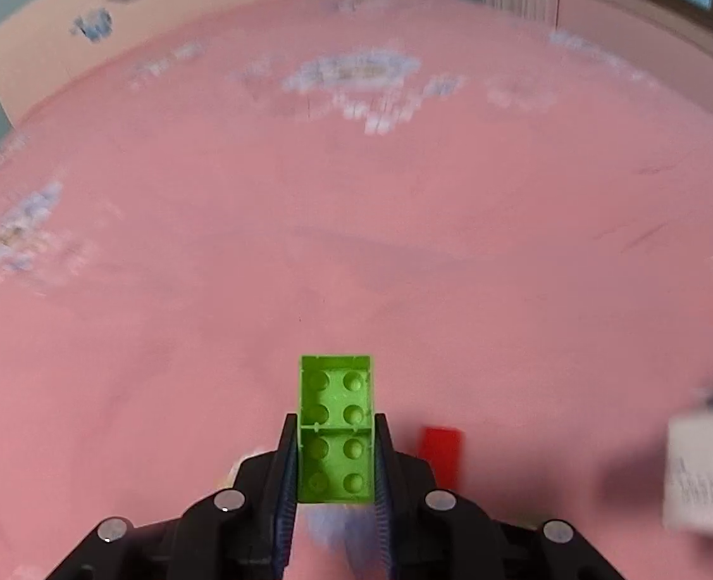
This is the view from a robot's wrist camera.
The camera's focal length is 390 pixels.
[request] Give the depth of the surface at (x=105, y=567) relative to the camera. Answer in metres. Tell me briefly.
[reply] 0.047 meters, roughly.
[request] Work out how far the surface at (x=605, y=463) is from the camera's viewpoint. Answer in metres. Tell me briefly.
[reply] Roughly 0.173 meters.
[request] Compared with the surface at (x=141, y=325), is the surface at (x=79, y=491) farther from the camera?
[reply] no
